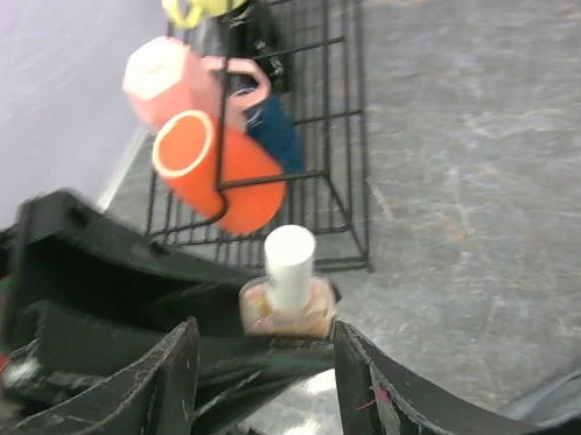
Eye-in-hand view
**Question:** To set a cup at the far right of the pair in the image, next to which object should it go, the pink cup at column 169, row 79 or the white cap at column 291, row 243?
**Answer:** The white cap.

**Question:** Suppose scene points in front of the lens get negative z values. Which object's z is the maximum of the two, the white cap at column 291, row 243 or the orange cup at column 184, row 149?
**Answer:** The white cap.

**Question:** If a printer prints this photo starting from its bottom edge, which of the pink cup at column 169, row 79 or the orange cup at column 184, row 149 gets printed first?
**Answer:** The orange cup.

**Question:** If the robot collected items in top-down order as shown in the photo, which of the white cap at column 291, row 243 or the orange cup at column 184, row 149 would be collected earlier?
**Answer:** The orange cup.

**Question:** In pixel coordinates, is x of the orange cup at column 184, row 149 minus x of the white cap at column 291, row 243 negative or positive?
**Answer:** Negative.

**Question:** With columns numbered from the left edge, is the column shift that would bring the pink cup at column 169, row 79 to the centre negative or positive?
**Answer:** Positive.

